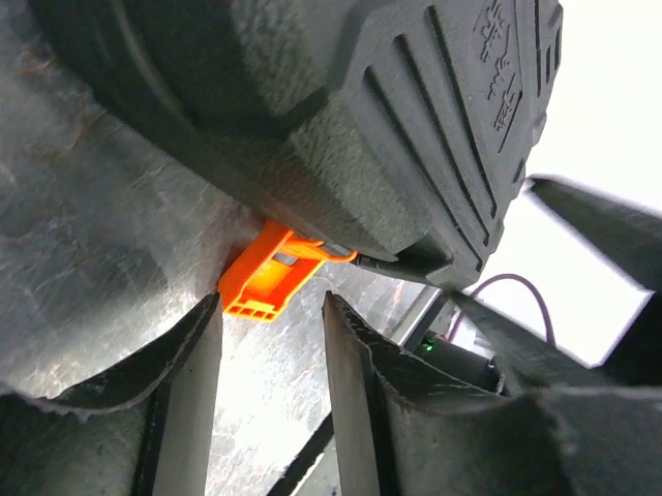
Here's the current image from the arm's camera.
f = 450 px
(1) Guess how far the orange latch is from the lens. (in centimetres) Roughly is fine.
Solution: 19cm.
